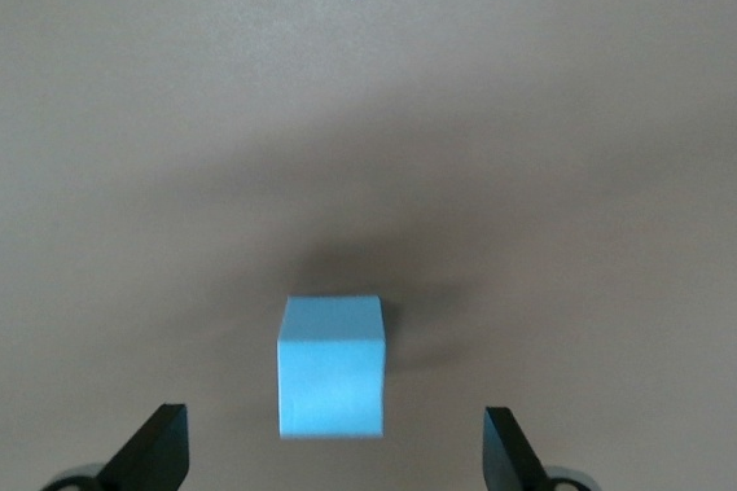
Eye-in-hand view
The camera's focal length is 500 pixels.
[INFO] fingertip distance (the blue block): 95 millimetres
